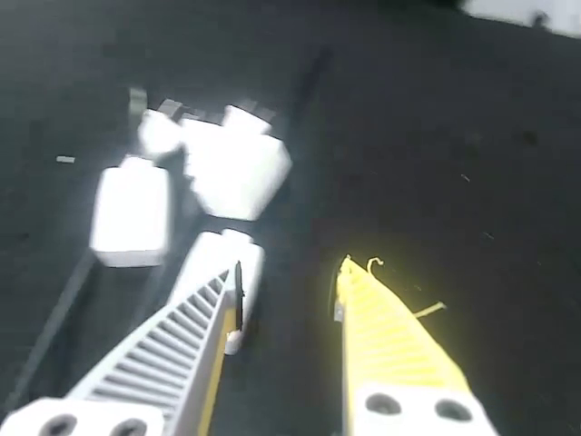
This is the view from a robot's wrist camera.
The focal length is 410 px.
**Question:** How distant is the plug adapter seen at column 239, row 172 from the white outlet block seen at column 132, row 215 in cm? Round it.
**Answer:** 6

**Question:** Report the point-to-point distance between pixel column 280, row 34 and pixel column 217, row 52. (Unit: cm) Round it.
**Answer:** 6

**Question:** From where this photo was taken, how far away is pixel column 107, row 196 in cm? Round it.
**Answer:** 20

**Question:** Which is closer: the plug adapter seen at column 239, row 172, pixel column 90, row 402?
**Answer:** pixel column 90, row 402

